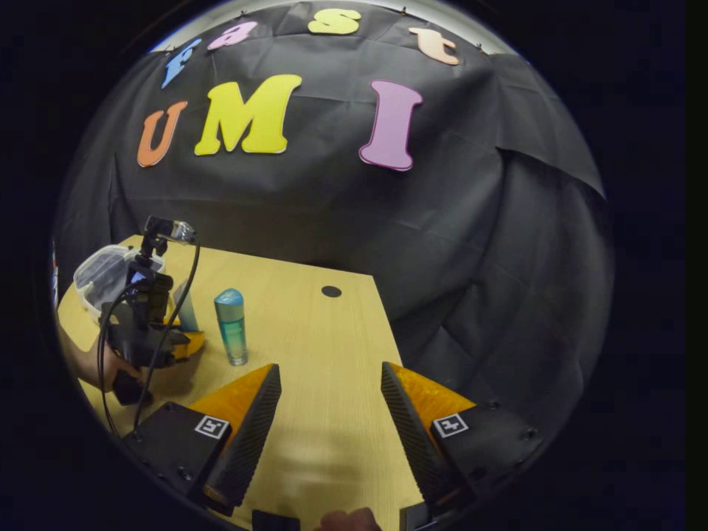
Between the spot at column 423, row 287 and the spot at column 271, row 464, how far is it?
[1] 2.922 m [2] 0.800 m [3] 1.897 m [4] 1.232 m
2
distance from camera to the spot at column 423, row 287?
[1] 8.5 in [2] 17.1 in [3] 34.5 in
3
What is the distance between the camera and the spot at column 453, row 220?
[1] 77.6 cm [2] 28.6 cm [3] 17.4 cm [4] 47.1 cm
1
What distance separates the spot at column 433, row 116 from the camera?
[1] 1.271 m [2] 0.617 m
2
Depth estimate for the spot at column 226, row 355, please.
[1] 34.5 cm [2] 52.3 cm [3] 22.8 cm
1
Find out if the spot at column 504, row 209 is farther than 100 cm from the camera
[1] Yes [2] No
2
